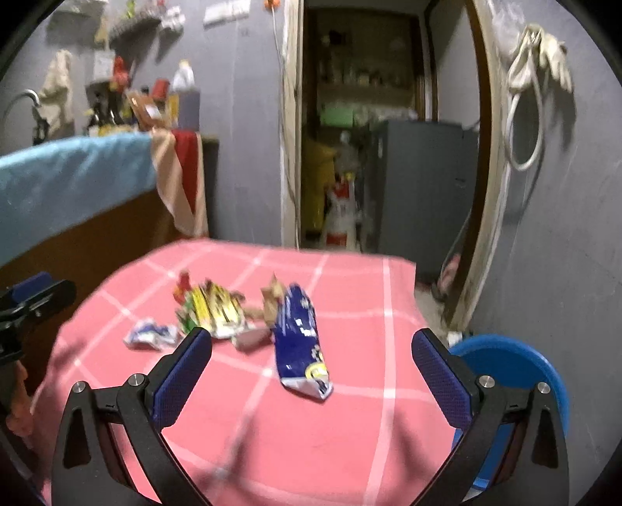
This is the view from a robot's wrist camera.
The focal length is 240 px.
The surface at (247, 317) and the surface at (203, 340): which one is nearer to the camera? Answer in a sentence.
That would be the surface at (203, 340).

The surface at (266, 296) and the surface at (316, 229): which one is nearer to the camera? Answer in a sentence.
That would be the surface at (266, 296).

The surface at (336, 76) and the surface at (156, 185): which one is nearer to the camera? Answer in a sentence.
That would be the surface at (156, 185).

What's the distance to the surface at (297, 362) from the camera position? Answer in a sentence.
The depth is 19.7cm.

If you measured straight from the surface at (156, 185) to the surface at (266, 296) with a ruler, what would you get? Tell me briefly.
About 37.1cm apart.

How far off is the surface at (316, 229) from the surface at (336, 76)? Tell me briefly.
Estimated: 129.5cm.

